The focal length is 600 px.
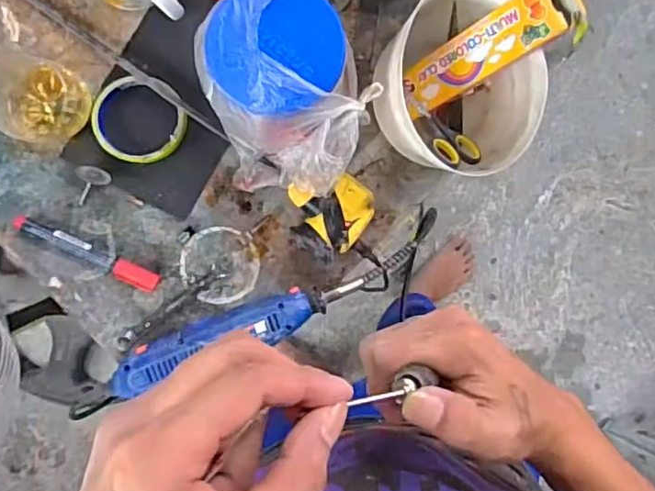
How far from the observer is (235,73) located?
499 millimetres

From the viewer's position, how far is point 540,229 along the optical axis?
1.396 meters

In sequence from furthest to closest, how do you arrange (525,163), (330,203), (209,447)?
(525,163) → (330,203) → (209,447)

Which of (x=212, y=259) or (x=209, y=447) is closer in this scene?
(x=209, y=447)

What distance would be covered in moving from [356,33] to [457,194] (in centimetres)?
79.6

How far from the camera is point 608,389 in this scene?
55.60 inches

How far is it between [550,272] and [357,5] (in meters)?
0.982

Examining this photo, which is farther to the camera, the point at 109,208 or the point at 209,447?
the point at 109,208

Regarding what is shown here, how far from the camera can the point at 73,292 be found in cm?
64.0

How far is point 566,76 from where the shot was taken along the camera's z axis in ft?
4.509

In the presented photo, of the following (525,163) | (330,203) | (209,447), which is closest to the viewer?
(209,447)

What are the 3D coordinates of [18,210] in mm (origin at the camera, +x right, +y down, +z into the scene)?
(-299, -40, 631)

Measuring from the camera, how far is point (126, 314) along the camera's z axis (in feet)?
2.110

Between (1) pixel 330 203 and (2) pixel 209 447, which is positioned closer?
(2) pixel 209 447

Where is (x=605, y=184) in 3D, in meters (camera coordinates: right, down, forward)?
(0.684, -0.151, 1.389)

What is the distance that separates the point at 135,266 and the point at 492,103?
0.406m

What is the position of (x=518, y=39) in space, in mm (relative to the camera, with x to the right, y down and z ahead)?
(165, -176, 478)

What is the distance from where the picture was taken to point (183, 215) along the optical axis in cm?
63.8

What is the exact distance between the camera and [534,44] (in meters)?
0.470

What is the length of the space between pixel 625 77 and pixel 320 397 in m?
1.438

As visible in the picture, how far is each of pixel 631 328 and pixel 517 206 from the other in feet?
1.316

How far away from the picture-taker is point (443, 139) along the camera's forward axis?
0.550 m

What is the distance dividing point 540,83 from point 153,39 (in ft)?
1.275
